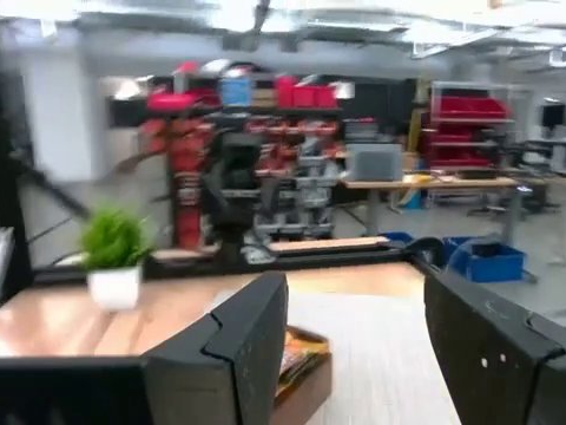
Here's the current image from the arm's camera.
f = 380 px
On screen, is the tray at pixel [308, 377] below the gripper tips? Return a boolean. True.
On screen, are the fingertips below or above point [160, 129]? Below.
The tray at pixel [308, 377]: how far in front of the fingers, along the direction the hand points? 187 mm forward.
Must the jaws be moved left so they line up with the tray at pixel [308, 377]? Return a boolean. True
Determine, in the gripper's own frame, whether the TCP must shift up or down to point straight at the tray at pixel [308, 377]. Down.
